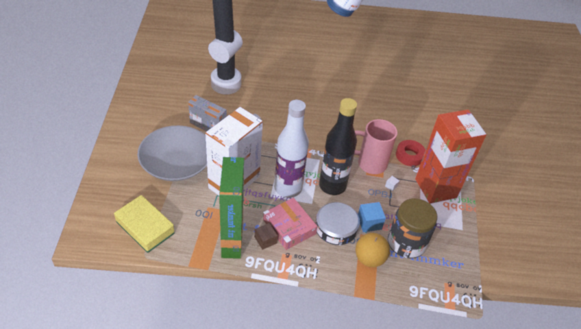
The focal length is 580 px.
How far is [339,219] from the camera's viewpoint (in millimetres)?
1122

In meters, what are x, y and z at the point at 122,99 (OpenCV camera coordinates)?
(-0.393, -0.152, 1.353)

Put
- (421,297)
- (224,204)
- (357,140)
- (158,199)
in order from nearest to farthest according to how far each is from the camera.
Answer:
(224,204) → (421,297) → (158,199) → (357,140)

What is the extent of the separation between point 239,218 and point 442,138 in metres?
0.423

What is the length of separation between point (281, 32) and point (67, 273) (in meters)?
1.055

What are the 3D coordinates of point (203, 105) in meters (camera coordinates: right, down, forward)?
(-0.190, -0.130, 1.262)

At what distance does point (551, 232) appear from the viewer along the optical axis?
1183mm

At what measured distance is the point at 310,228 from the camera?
111.1cm

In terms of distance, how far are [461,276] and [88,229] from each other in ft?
2.359

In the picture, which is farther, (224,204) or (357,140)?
(357,140)

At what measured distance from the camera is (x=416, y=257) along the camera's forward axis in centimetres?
111.0

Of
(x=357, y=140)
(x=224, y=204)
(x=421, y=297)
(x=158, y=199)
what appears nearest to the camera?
(x=224, y=204)

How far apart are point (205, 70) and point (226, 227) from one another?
1.843 ft

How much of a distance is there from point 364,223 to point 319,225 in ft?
0.300

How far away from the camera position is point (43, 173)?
2.159 m

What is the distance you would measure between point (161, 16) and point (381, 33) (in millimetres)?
610

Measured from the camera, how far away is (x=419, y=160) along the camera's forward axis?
4.156 feet

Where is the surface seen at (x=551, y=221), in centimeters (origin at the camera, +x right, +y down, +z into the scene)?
(54.6, 11.8, 120.4)

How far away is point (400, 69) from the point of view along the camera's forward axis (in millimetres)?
1503

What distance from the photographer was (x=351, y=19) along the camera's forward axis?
5.376 ft

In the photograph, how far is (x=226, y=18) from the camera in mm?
1248

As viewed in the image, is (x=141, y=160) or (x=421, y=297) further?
(x=141, y=160)

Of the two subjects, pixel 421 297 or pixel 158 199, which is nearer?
pixel 421 297
